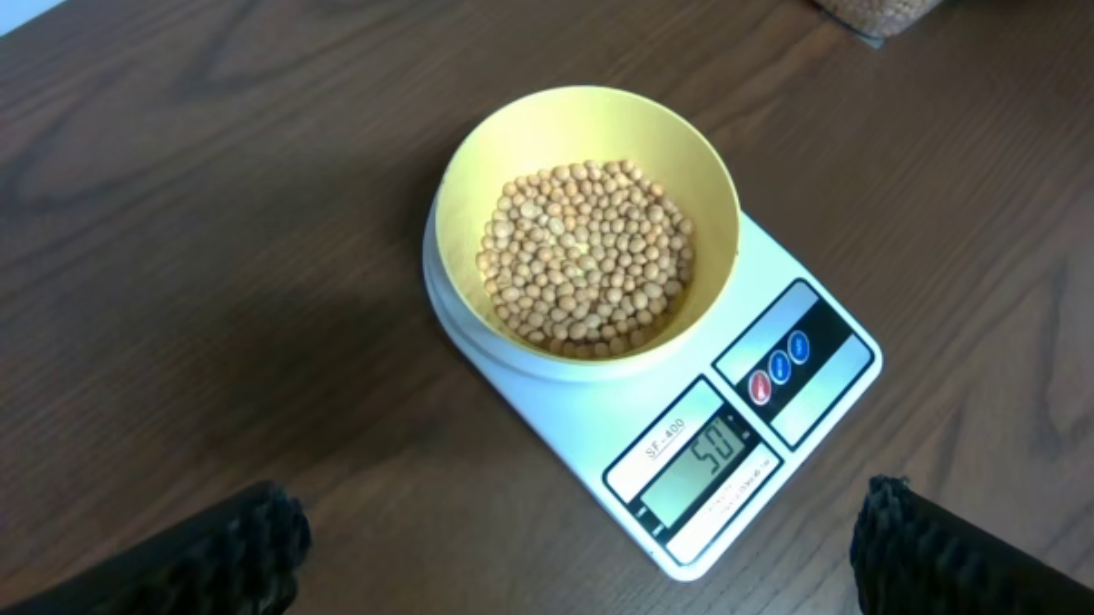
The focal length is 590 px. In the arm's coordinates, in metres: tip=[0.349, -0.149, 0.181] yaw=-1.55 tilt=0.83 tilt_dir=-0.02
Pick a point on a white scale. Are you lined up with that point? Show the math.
White scale: at (683, 439)
Where the gripper would land if it went straight down: (563, 536)
Offset right in the picture: about 0.054 m
Offset up in the picture: about 0.041 m
Picture right, in the arm's axes = (cos(yaw), sin(yaw)) = (cos(-1.55), sin(-1.55)) = (0.021, -1.000)
Picture up, in the arm's axes = (-sin(yaw), cos(yaw)) = (1.000, 0.021)
Move = offset right * picture right + offset up * picture up = 0.054 * (0.021, -1.000) + 0.041 * (1.000, 0.021) = (0.042, -0.053) m
New position = tip + move = (0.349, -0.149) + (0.042, -0.053) = (0.391, -0.202) m
Length of the move = sqrt(0.042^2 + (-0.053)^2) = 0.068 m
Lined up (within 0.02 m)? 0.068 >= 0.02, so no
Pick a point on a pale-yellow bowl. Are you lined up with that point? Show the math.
Pale-yellow bowl: at (570, 124)
Where the gripper would land if it went straight down: (563, 536)
Offset right in the picture: about -0.001 m
Offset up in the picture: about 0.173 m
Picture right, in the arm's axes = (cos(yaw), sin(yaw)) = (cos(-1.55), sin(-1.55)) = (0.021, -1.000)
Picture up, in the arm's axes = (-sin(yaw), cos(yaw)) = (1.000, 0.021)
Move = offset right * picture right + offset up * picture up = -0.001 * (0.021, -1.000) + 0.173 * (1.000, 0.021) = (0.173, 0.005) m
New position = tip + move = (0.349, -0.149) + (0.173, 0.005) = (0.522, -0.144) m
Length of the move = sqrt(0.173^2 + 0.005^2) = 0.173 m
Lined up (within 0.02 m)? 0.173 >= 0.02, so no
